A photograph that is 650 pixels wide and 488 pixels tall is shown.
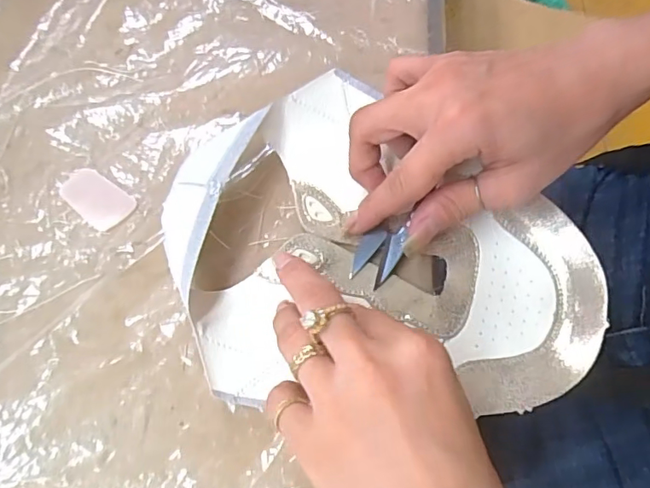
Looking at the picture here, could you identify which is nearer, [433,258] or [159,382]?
[159,382]

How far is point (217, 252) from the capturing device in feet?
0.923

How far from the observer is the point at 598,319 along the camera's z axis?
0.263 metres

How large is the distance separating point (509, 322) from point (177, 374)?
0.563ft

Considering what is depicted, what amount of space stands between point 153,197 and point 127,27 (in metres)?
0.116

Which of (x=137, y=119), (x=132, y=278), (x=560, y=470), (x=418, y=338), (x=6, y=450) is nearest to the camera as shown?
(x=418, y=338)

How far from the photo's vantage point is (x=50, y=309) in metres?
0.266

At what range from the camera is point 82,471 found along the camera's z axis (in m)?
0.236

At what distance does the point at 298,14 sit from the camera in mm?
327

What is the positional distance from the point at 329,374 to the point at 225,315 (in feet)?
0.278

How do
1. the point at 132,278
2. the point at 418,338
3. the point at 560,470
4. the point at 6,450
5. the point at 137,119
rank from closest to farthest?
the point at 418,338 → the point at 6,450 → the point at 132,278 → the point at 137,119 → the point at 560,470

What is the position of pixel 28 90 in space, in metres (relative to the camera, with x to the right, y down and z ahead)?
(-0.174, -0.090, 0.309)

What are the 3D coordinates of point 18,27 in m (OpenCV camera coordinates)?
(-0.190, -0.134, 0.325)

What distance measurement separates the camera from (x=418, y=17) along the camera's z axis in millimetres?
336

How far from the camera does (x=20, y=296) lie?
0.884 feet

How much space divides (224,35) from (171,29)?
0.115ft

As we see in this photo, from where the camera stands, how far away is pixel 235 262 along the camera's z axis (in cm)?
27.9

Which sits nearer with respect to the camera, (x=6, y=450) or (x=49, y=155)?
(x=6, y=450)

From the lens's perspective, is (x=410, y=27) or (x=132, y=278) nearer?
(x=132, y=278)

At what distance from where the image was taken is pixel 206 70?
0.310m

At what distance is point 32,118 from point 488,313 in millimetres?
276

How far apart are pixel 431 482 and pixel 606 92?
180 millimetres

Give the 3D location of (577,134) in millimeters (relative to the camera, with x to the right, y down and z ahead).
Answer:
(112, -49, 234)
